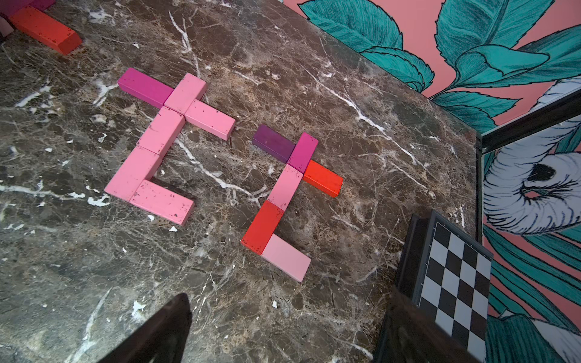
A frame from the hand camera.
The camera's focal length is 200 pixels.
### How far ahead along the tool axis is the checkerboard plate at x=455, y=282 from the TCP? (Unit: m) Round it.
0.15 meters

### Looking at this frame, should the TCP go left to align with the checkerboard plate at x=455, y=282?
No

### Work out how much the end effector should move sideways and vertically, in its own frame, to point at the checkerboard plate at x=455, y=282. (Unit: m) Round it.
0.24 meters to the right / 0.16 meters down

